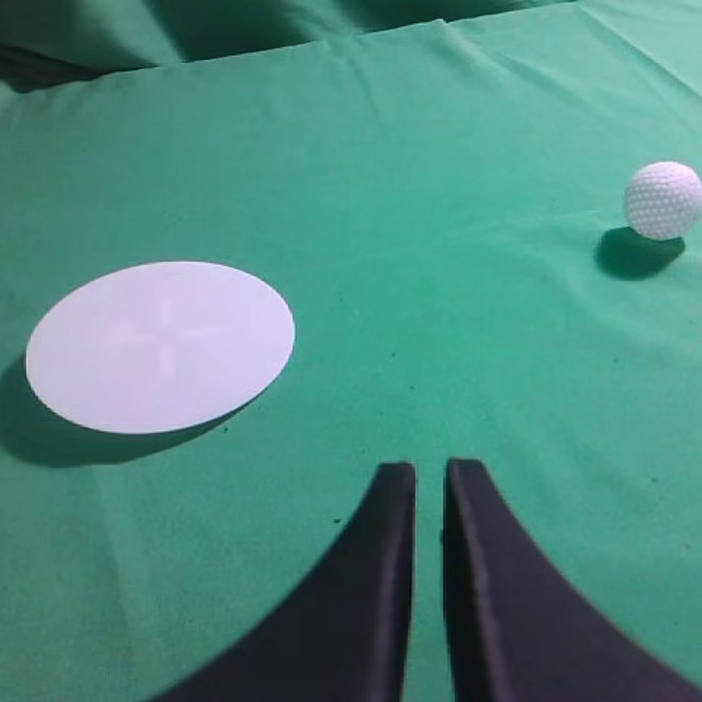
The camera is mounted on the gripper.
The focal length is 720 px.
The empty plate at (160, 344) within 400 mm of the fingers' ends? (yes/no)
yes
How far does the ball at (663, 199) sit from the gripper fingertips?
Close to 280 mm.
